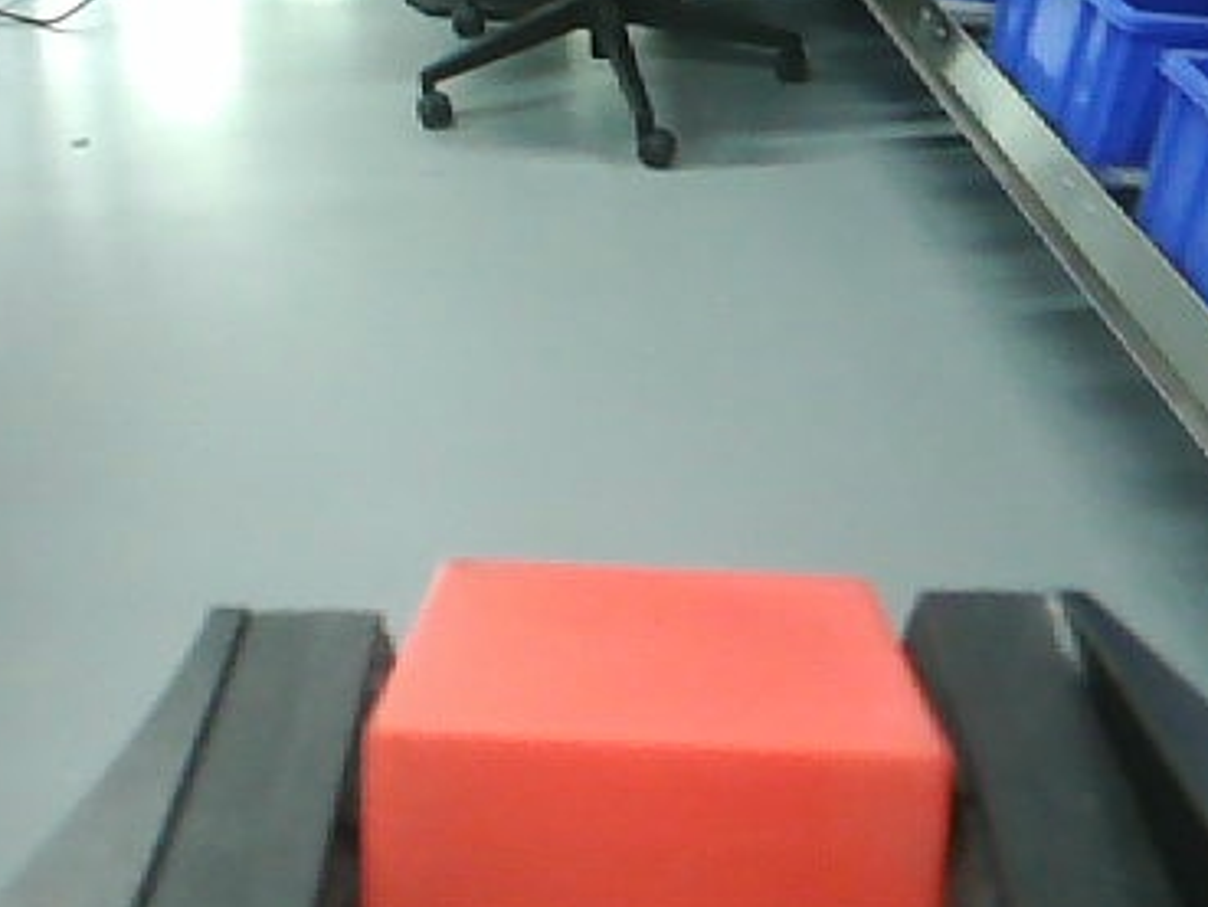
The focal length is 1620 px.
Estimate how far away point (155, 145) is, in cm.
254.7
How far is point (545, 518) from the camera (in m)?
1.68
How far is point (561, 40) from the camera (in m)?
2.90
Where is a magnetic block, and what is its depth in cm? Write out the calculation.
Pixel: (653, 813)
Opposite edges: (365, 833), (944, 833)
Size in the image = 944 − 365 = 579 px
True size ≈ 3.2 cm
Distance = focal length × true size ÷ size in the image = 1620 × 3.2 ÷ 579 = 9.0 cm
